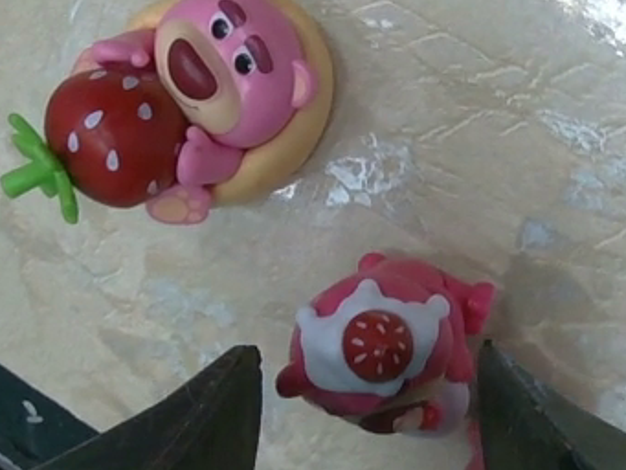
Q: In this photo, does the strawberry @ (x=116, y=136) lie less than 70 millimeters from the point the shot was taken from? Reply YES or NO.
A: NO.
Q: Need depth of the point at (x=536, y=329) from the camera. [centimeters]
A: 18.4 centimeters.
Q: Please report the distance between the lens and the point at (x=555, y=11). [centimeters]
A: 17.2 centimeters.
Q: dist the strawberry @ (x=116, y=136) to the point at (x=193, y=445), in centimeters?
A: 8.1 centimeters.
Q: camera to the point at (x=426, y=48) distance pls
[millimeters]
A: 182 millimeters.
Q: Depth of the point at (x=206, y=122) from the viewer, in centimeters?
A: 16.5 centimeters.
